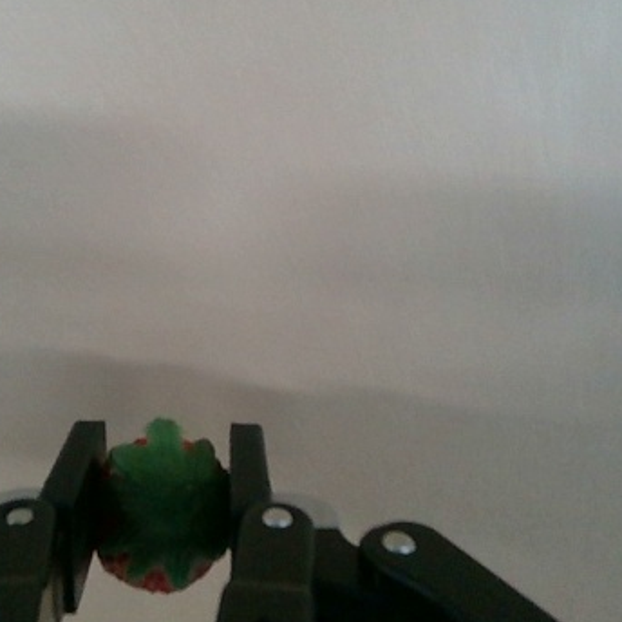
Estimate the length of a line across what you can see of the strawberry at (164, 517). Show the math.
Actual size ~ 3.1 cm
Endpoints: (152, 592), (180, 430)
Size in the image = sqrt((180 - 152)**2 + (592 - 430)**2) = 164 px
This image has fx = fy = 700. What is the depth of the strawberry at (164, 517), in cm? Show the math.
Distance = focal length * actual size / size in the image = 700 * 3.1 / 164 = 13.2 cm
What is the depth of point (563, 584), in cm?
20.3
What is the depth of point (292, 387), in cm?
19.8
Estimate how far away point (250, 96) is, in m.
0.185
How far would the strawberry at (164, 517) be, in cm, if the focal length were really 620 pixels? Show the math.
Distance = focal length * actual size / size in the image = 620 * 3.1 / 164 = 11.7 cm
